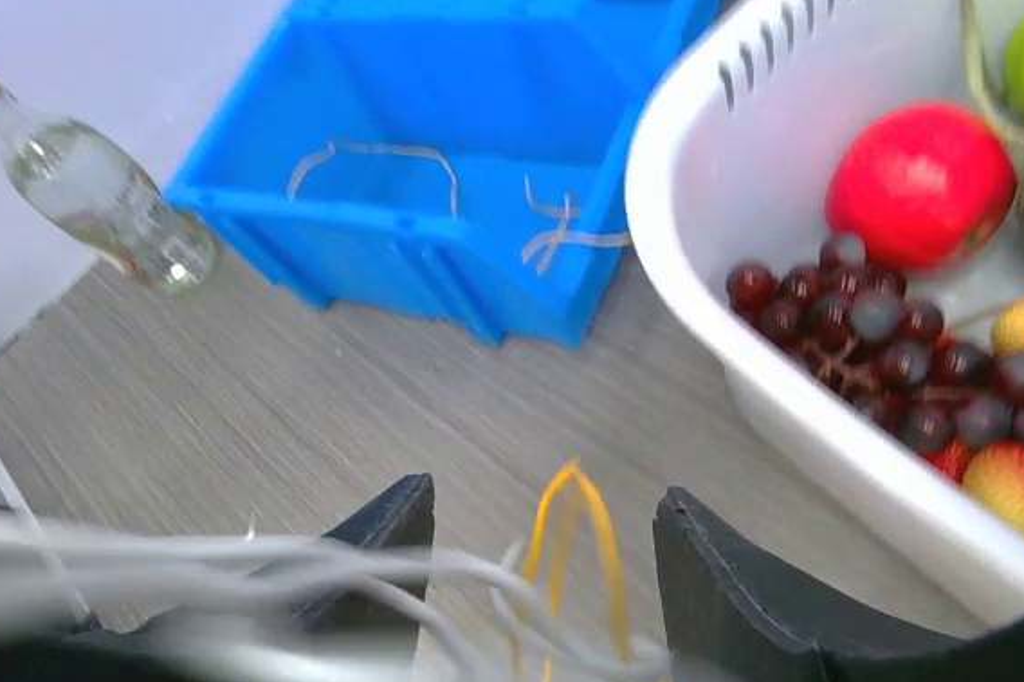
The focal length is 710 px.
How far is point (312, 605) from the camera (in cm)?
8.2
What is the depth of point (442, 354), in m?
0.43
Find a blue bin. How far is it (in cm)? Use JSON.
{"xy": [518, 80], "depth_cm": 40.8}
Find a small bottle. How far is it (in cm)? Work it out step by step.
Pixel: (69, 170)
Endpoints: (56, 223), (113, 144)
Apparent size = sqrt((113 - 56)^2 + (223 - 144)^2) = 97 px
Real size: about 6.1 cm
Depth = focal length * real size / apparent size = 710 * 6.1 / 97 = 44.6 cm
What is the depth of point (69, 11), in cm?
53.3
